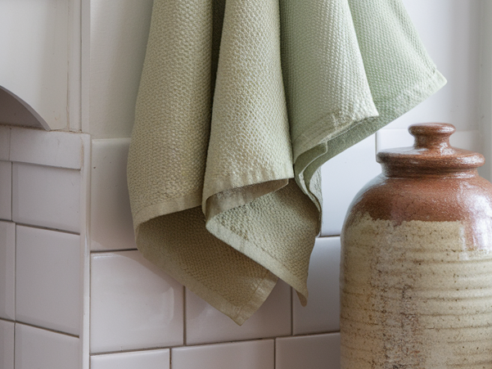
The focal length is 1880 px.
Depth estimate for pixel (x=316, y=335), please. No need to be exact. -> 7 ft.
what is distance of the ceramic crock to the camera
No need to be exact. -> 7 ft.
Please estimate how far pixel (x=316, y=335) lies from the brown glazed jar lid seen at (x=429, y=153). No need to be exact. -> 1 ft.
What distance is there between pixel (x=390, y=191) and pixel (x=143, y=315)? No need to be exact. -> 1 ft.
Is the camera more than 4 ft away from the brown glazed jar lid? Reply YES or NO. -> YES.
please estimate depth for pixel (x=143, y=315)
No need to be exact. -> 7 ft.
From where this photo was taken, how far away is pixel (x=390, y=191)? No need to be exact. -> 7 ft.
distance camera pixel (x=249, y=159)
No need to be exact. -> 6 ft.
